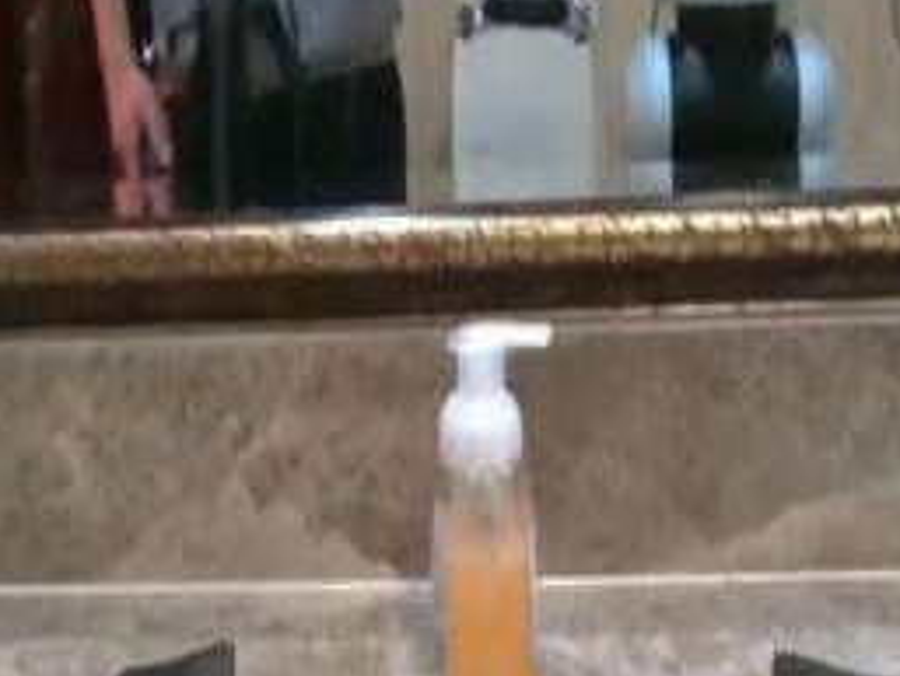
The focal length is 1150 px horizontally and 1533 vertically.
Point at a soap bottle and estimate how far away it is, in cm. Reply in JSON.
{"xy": [485, 520], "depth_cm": 49.2}
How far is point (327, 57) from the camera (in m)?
1.46
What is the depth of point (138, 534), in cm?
61.1
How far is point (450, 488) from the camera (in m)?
0.50
